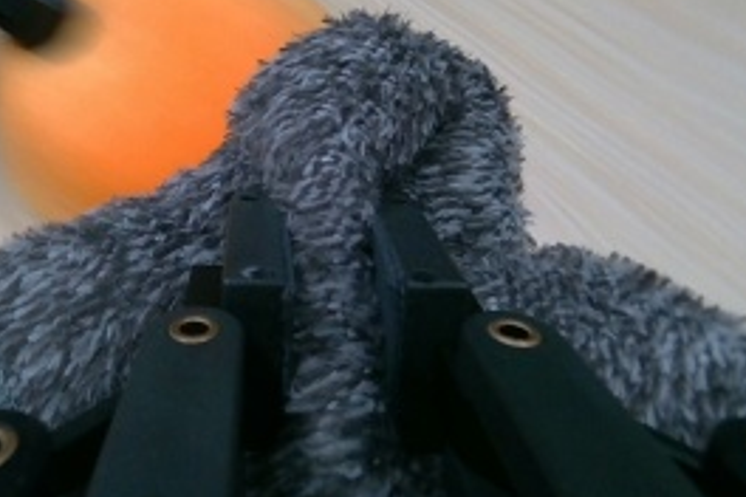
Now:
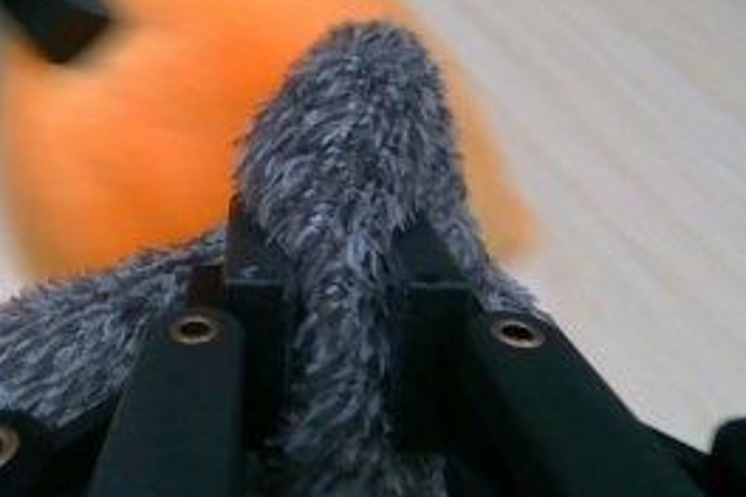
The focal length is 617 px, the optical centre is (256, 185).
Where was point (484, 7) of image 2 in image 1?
out of view
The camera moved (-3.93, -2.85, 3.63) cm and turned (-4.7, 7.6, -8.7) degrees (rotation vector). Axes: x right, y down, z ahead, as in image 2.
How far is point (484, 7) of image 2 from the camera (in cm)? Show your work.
Match in image 1: out of view, so can't triangulate
Depth ≈ 31.7 cm
